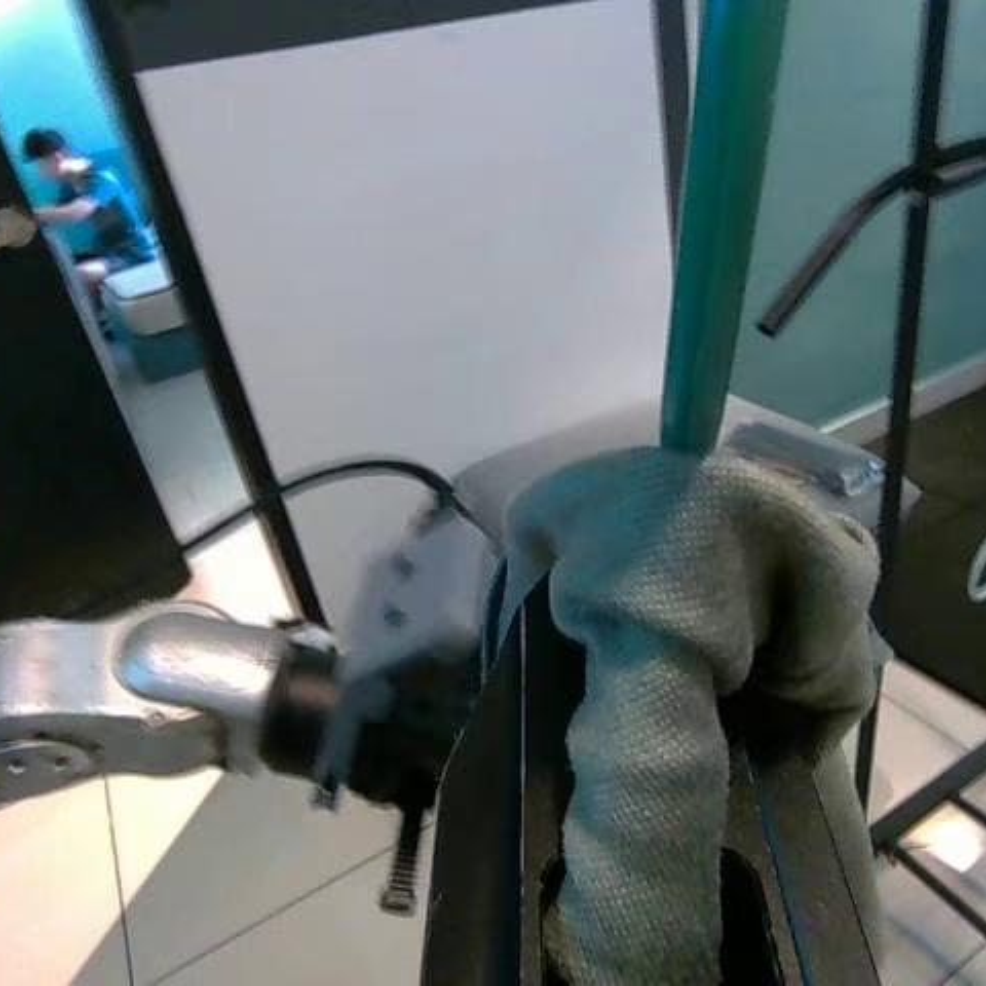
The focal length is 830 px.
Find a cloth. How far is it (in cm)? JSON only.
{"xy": [703, 584], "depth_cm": 6.2}
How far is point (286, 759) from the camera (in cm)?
31.4
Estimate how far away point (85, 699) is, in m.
0.305
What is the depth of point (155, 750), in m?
0.313
